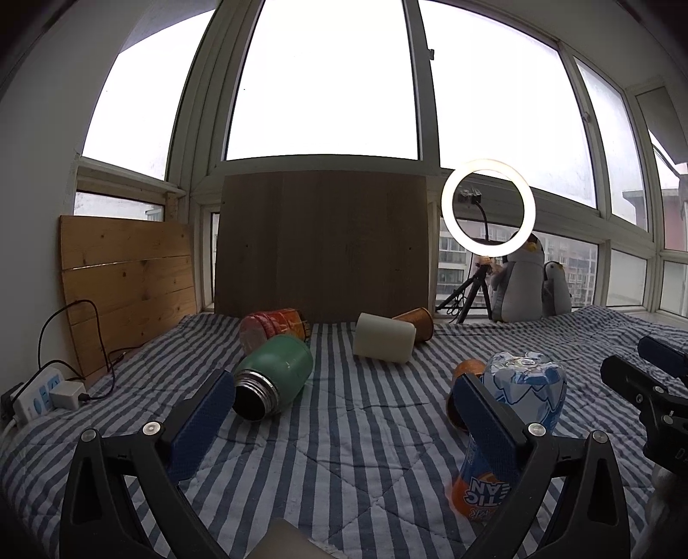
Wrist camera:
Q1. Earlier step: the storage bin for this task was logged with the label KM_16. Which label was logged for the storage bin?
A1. KM_16

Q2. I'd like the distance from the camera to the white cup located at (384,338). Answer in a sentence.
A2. The camera is separated from the white cup located at (384,338) by 41.8 centimetres.

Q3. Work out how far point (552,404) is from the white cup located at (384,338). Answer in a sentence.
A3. The real-world distance between point (552,404) and the white cup located at (384,338) is approximately 31.6 centimetres.

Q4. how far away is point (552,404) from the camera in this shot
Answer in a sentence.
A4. Point (552,404) is at a depth of 10.8 centimetres.

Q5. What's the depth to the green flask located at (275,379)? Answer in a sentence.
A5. The camera sees the green flask located at (275,379) at a depth of 26.3 centimetres.

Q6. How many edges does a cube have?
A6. Twelve

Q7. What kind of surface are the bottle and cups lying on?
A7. A striped quilted cloth

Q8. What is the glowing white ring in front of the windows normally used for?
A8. Lighting for photos or videos

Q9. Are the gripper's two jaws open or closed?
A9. The gripper is open, with its jaws spread apart.

